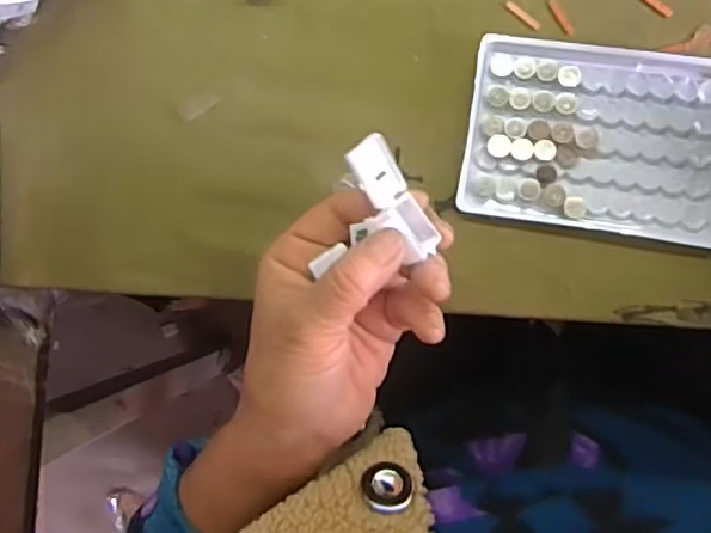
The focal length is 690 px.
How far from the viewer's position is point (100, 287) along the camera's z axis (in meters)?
0.38

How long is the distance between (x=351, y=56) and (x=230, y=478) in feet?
0.74

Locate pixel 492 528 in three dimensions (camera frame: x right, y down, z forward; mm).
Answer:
(62, 119, 329)

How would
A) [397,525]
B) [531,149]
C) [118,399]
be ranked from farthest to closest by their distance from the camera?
1. [118,399]
2. [531,149]
3. [397,525]

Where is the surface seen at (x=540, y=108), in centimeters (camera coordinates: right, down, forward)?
(9.5, -8.2, 35.7)

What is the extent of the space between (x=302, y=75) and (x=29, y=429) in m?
0.28

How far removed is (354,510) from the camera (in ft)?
1.02

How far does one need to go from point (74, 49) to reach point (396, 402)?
320 millimetres

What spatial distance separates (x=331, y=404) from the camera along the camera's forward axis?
31.0 cm

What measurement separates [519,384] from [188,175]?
0.26 meters

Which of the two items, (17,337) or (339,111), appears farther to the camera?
(17,337)

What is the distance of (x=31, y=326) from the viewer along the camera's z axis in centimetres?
43.4

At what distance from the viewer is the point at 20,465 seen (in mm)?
432

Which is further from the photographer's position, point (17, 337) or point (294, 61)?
point (17, 337)

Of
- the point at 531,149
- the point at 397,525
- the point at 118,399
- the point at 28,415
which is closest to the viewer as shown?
the point at 397,525

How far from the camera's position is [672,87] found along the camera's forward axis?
0.36 meters

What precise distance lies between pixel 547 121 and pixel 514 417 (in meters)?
0.20

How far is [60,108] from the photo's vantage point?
38.3 centimetres

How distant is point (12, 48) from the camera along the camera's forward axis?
14.94 inches

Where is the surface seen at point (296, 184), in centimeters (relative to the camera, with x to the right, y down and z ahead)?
(-3.2, -4.5, 37.7)

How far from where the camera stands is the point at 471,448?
446 millimetres

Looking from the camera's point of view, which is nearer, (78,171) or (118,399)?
(78,171)
